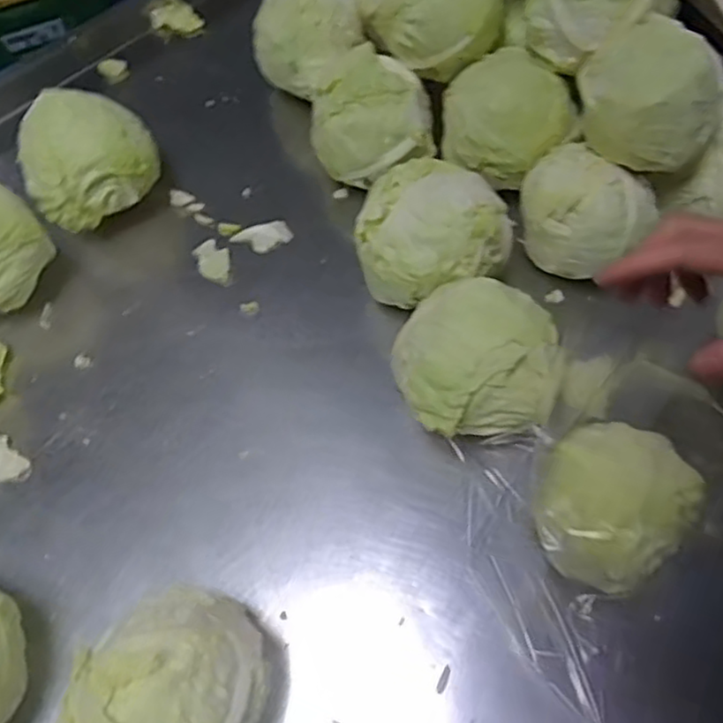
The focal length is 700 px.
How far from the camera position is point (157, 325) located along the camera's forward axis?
0.673 meters

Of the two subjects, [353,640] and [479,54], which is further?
[479,54]

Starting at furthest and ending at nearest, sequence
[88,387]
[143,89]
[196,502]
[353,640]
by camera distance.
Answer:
[143,89]
[88,387]
[196,502]
[353,640]

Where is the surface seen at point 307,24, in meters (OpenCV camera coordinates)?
(-0.055, -0.345, 0.690)

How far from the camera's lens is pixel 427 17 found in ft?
1.999

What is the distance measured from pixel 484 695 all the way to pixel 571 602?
0.090m

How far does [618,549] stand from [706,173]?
36.2cm

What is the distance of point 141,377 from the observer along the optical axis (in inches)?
25.53

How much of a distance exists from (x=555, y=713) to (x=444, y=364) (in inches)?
9.98

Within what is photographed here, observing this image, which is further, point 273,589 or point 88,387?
point 88,387

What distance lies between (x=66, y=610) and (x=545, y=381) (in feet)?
1.330

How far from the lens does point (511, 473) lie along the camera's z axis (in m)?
0.571

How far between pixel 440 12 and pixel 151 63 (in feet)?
1.314

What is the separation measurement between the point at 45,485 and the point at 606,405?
1.584 feet

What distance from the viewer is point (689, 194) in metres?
0.617

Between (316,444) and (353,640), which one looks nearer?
(353,640)

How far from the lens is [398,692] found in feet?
1.690

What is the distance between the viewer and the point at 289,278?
0.682 meters

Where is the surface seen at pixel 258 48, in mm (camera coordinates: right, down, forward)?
(-111, -337, 733)

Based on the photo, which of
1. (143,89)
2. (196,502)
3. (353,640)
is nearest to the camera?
(353,640)

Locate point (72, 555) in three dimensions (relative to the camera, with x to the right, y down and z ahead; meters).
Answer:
(-0.227, 0.151, 0.577)

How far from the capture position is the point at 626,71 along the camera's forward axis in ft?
1.696

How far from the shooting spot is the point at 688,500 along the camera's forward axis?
450mm
